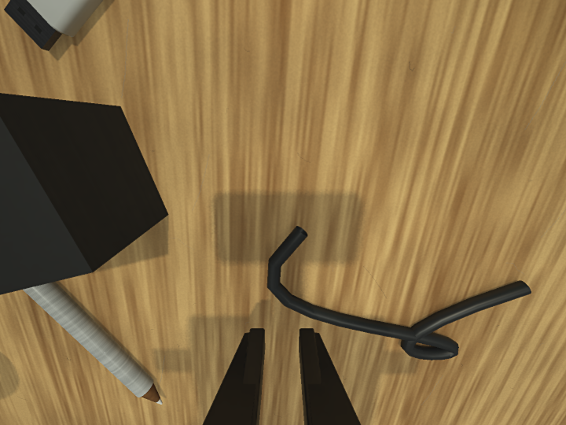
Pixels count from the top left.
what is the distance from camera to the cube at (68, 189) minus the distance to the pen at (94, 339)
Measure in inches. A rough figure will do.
-2 in

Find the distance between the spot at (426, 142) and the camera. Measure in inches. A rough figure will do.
4 in

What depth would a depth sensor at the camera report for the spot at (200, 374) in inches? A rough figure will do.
6 in

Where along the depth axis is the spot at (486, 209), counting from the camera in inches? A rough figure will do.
4 in

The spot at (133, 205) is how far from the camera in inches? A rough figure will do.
3 in

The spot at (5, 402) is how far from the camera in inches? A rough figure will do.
6 in

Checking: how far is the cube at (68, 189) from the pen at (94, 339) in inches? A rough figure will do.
4 in

